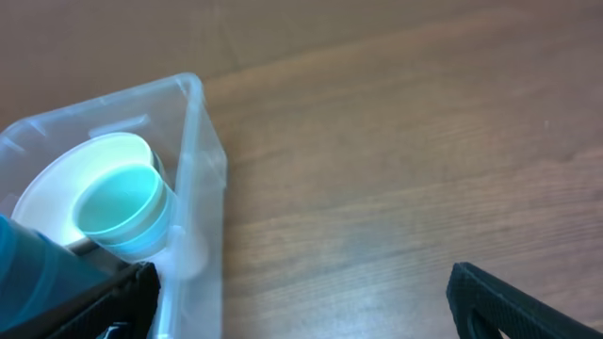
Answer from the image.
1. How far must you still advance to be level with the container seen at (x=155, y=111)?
0.351m
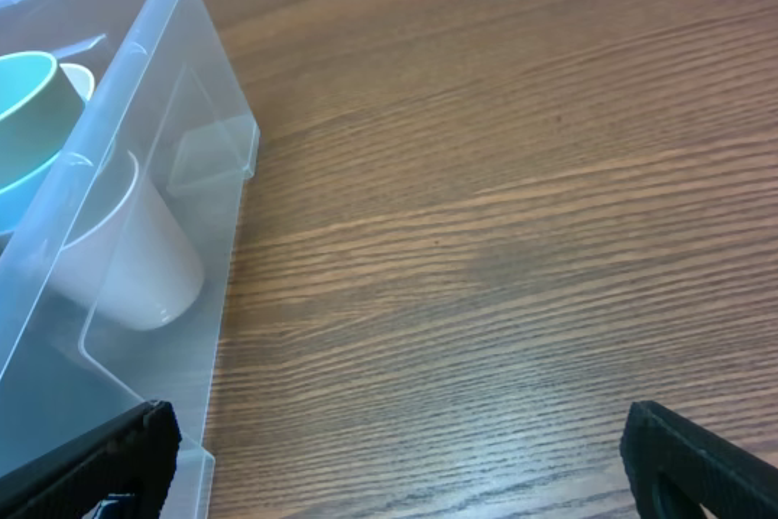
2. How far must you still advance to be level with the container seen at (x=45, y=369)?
0.039m
